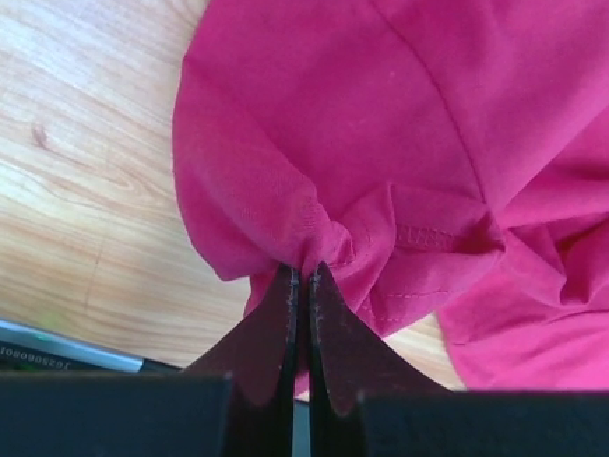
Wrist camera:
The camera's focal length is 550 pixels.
The pink cloth at pixel (439,113) and the point at (236,372): distance? Use cm. Leave out the unit.

17

Checking: how far is the point at (30,336) from the point at (312,7)? Use cm. Leave out the unit.

19

The point at (312,7) and the point at (236,372): which is further from the camera?

point at (312,7)

